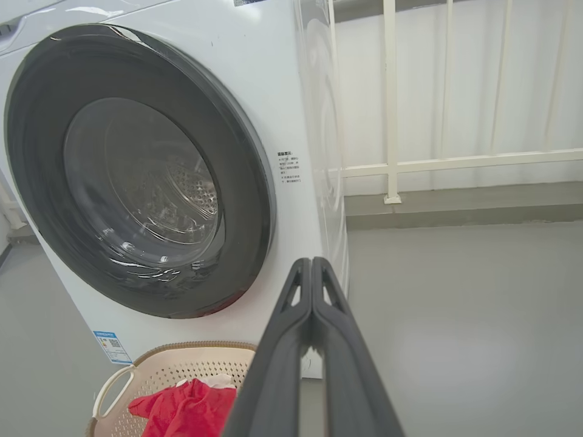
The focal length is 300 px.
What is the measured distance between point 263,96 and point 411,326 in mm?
653

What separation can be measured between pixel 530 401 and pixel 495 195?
981 millimetres

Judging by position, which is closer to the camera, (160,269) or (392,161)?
(160,269)

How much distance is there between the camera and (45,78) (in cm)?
44.3

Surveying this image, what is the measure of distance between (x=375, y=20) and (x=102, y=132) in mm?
1119

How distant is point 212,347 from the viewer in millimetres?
609

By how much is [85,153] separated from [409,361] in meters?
0.78

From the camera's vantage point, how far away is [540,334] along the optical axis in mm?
647

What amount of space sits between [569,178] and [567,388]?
118.1 centimetres

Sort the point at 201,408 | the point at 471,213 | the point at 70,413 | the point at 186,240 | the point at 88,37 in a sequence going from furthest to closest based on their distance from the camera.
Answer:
the point at 471,213 → the point at 70,413 → the point at 186,240 → the point at 201,408 → the point at 88,37

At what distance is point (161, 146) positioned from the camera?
0.50 meters

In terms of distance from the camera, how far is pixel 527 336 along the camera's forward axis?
0.65 metres

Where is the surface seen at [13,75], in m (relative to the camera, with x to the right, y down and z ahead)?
(-0.416, -0.215, 0.457)

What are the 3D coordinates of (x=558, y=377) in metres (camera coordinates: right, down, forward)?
(0.536, 0.317, 0.541)

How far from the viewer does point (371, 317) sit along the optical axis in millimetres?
803

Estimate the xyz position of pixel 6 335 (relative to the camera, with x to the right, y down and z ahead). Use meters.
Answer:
(-1.010, 0.412, 1.017)

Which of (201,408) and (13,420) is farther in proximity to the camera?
(13,420)

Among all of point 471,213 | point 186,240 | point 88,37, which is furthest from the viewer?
point 471,213

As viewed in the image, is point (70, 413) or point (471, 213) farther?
point (471, 213)

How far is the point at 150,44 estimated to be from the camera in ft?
1.24

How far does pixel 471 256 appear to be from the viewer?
3.300 feet

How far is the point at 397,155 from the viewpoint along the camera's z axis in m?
1.29

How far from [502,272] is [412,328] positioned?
39.1 centimetres
